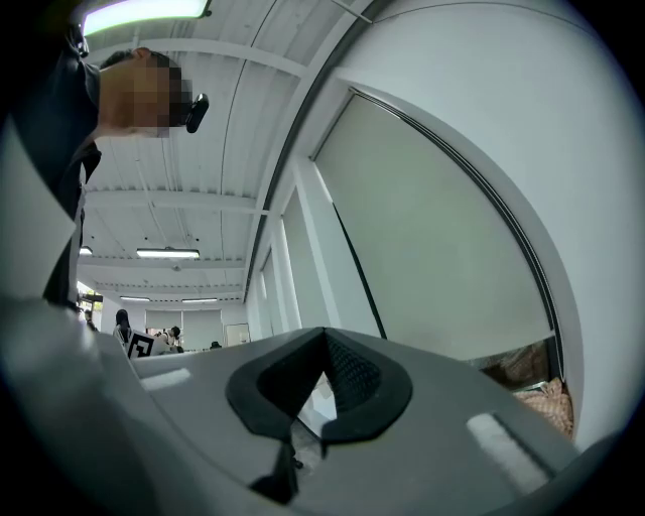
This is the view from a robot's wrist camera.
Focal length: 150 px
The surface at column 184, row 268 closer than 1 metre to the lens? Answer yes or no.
No.
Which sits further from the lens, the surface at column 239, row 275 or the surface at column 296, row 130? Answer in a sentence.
Of the surface at column 296, row 130 and the surface at column 239, row 275, the one sitting further away is the surface at column 239, row 275.
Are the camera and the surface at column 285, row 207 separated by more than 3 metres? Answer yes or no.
No.
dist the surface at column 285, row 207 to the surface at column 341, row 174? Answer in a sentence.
The surface at column 341, row 174 lies at a distance from the surface at column 285, row 207 of about 0.99 metres.
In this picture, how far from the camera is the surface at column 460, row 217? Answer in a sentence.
Seen from the camera, the surface at column 460, row 217 lies at a depth of 0.46 metres.
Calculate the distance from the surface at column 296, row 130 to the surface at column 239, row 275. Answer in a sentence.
The 3D distance between the surface at column 296, row 130 and the surface at column 239, row 275 comes to 3.68 metres.
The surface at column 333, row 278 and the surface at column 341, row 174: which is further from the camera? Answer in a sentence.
Measured from the camera, the farther of the surface at column 333, row 278 and the surface at column 341, row 174 is the surface at column 341, row 174.
